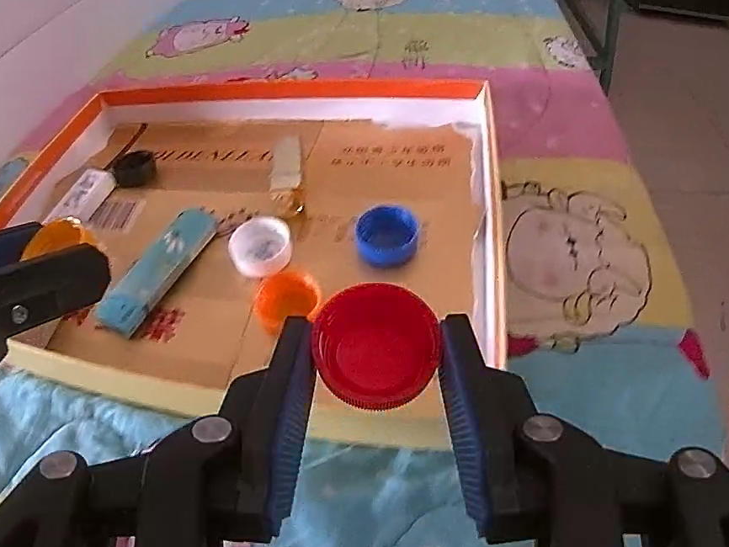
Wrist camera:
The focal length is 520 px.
When the white cap near [259, 246] is pulled away from the round red plastic cap near [377, 350], which side of the white cap near [259, 246] goes first, left or right?
Answer:
Left.
To move the long light-blue carton near [158, 270] toward the middle of the image, do I slide it left or right?
Answer:
Right.
To widen the gap between the white cap near [259, 246] and the blue cap near [387, 234] by moving only the blue cap near [387, 234], should it be shoved right or left in the image?
Answer:
Right.
